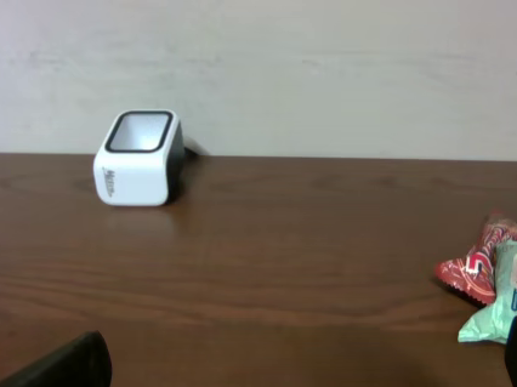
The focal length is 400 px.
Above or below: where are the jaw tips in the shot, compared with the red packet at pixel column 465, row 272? In the shot, the jaw tips are below the red packet at pixel column 465, row 272.
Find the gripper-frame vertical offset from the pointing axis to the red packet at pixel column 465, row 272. Move 10.4 centimeters down.
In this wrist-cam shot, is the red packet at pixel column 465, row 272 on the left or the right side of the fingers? My answer: right.
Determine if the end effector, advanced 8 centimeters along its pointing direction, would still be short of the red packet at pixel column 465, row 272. Yes
